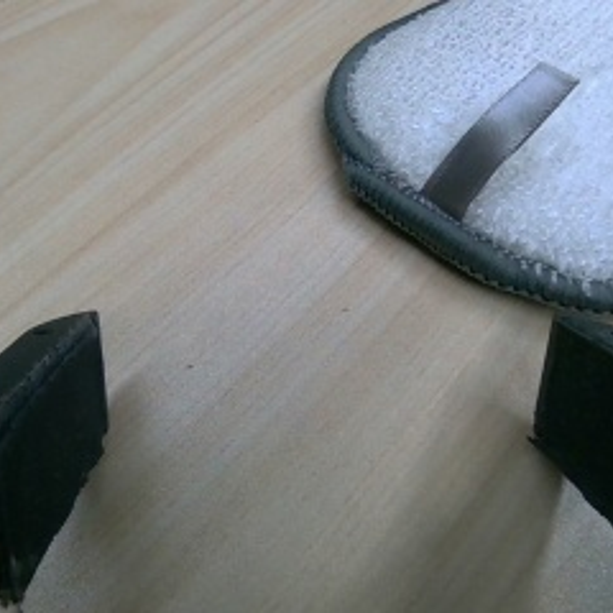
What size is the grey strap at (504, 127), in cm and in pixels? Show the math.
Physical size ≈ 3.7 cm
Edges: (437, 205), (554, 70)
Size in pixels = √((554 − 437)² + (205 − 70)²) = 179 px
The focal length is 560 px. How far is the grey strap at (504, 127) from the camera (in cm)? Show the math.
Distance = focal length × physical size / size in pixels = 560 × 3.7 / 179 = 11.6 cm
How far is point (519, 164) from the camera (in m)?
0.12
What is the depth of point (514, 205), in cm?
11.2
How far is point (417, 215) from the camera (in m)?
0.12
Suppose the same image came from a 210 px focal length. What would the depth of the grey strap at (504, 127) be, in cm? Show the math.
Distance = focal length × physical size / size in pixels = 210 × 3.7 / 179 = 4.3 cm
